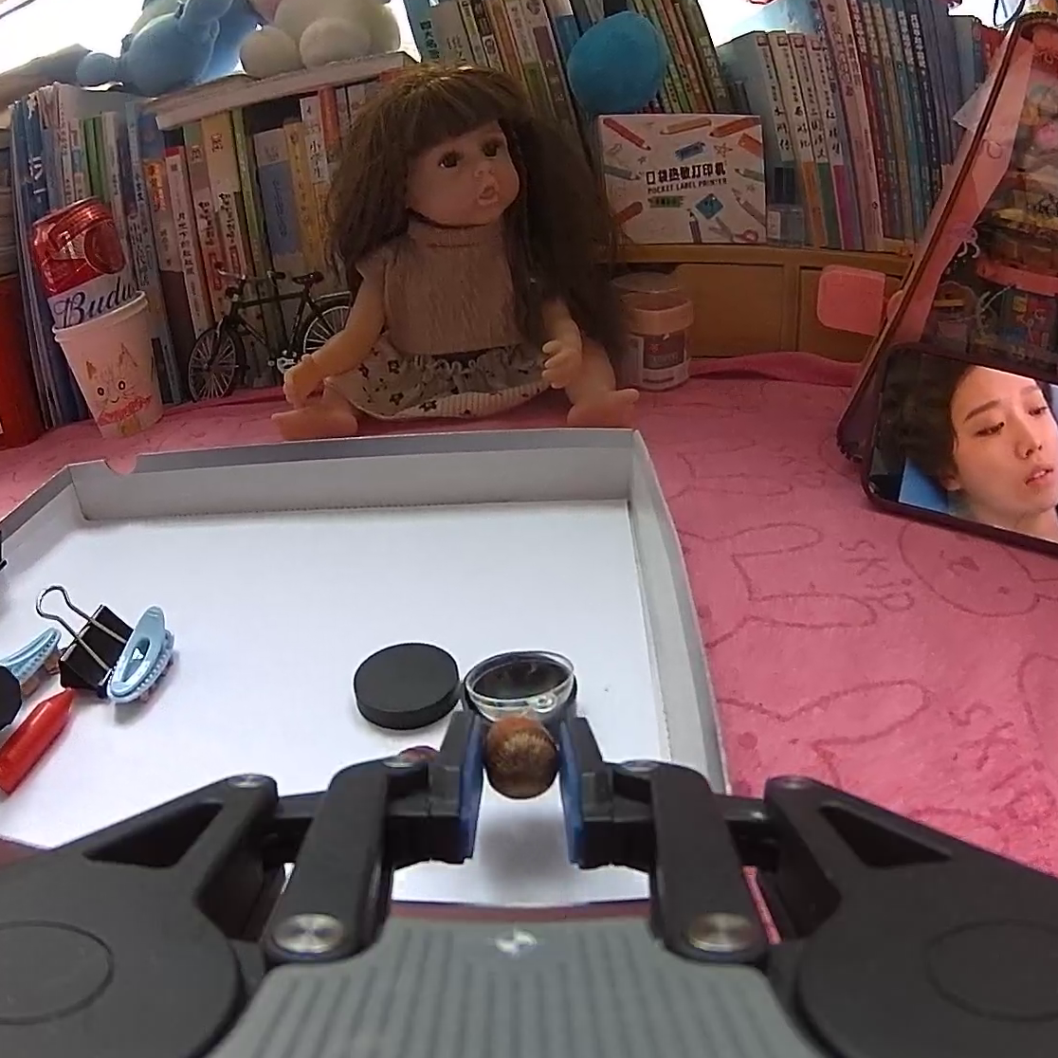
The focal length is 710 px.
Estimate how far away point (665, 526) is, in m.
0.236
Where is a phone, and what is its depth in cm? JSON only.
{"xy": [1019, 456], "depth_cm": 26.5}
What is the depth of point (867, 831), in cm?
7.3
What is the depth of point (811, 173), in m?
0.433
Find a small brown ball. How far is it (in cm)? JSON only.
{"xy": [519, 759], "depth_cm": 12.4}
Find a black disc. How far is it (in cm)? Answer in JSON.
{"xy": [406, 684], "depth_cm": 21.5}
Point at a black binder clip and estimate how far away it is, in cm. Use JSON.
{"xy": [90, 641], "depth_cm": 22.5}
